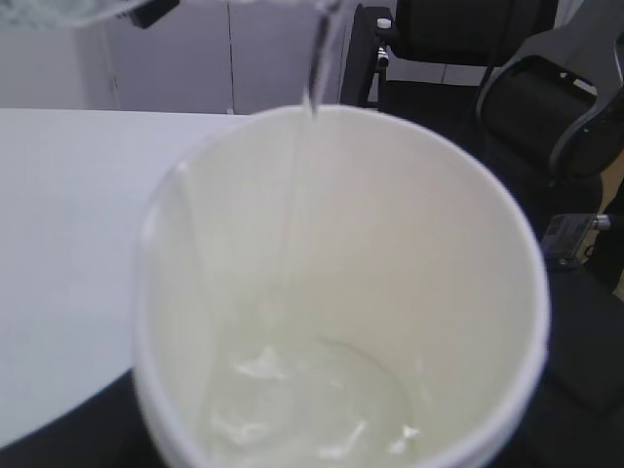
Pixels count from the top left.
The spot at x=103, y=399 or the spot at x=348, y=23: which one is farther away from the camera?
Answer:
The spot at x=348, y=23.
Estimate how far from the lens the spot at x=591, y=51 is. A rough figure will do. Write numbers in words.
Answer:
Thirty-three centimetres.
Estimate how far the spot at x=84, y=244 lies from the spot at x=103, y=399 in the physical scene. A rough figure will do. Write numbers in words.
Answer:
Forty-one centimetres.
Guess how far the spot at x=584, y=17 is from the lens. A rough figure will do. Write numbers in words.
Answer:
Thirty-four centimetres.
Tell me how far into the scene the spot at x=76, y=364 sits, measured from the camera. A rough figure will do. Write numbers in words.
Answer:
Thirty-five centimetres.
